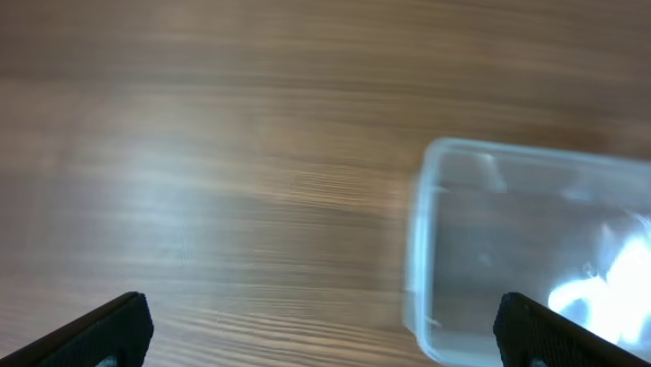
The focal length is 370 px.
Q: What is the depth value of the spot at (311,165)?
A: 42 centimetres
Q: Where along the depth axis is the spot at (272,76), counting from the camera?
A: 44 centimetres
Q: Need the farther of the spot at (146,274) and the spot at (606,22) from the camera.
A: the spot at (606,22)
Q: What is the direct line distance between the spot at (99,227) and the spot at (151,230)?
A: 6 centimetres
